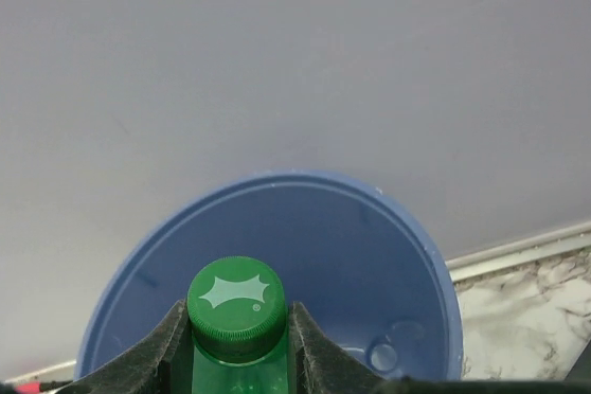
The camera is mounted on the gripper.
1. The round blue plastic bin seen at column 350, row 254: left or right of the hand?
right
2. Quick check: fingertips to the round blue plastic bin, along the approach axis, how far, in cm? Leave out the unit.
14
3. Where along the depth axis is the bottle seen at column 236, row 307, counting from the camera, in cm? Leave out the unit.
13
